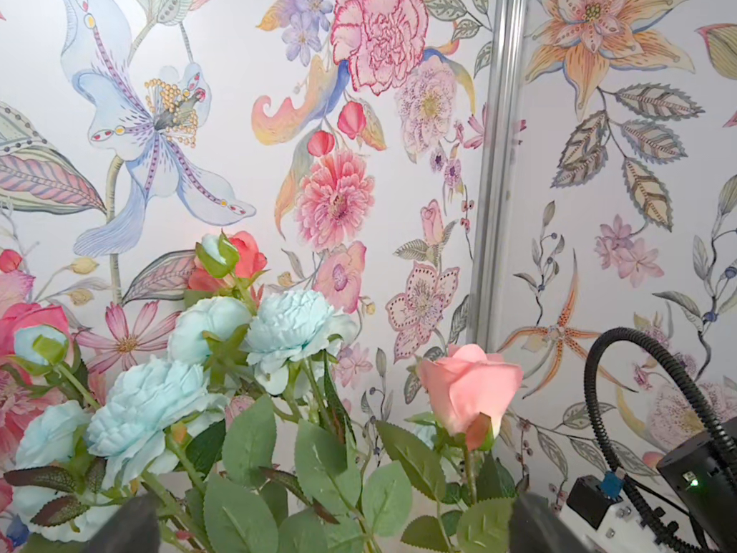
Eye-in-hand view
If the robot grabbed the pink rose at (x=468, y=380) when it meant to grab the blue bloom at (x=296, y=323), did it err to the right or left? Format: JSON
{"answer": "right"}
Taking error as where the robot ended minus where it should be, in image x increasing rightward: if it should be at the pink rose at (x=468, y=380) but ended at the blue bloom, is the error negative or positive? Format: JSON
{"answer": "negative"}
